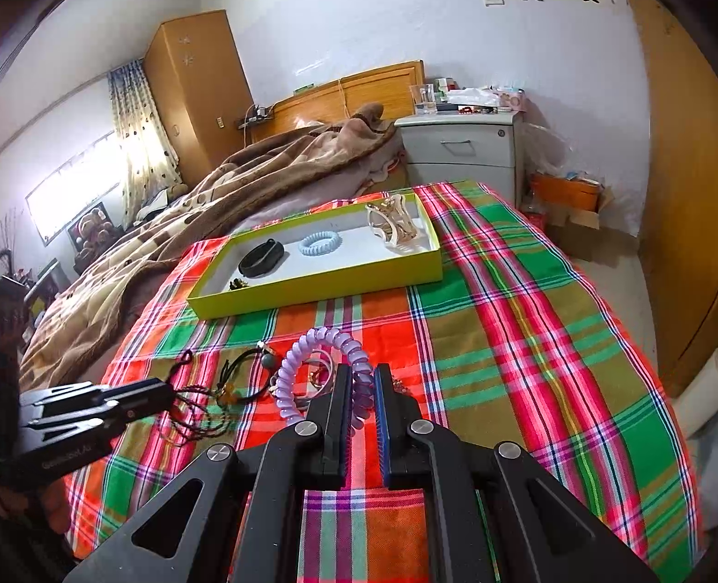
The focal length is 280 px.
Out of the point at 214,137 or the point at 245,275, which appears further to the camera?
the point at 214,137

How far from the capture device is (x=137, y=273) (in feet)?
1.608

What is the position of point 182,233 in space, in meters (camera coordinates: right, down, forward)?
(-0.439, -0.148, 0.595)

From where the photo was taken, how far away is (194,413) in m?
0.196

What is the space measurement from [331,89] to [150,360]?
1594 millimetres

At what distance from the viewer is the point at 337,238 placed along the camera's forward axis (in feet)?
1.149

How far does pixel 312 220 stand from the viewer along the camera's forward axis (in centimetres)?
37.9

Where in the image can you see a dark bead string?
[201, 412]

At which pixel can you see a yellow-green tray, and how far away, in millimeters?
(316, 292), 265 millimeters

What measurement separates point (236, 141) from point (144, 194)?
103.3cm

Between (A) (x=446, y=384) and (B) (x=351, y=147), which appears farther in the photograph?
(B) (x=351, y=147)

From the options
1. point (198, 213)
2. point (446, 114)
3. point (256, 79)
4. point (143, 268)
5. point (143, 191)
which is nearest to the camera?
point (143, 268)

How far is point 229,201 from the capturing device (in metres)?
0.661

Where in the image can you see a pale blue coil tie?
(319, 243)

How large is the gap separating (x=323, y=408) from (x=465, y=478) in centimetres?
5.2

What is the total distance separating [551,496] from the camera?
0.043 metres

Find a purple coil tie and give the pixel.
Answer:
(316, 361)

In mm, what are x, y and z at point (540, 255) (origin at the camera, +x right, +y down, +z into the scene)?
(186, -39, 246)

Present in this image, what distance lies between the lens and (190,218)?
0.845 metres

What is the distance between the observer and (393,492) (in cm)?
12.5

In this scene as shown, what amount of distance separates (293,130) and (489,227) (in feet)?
4.549
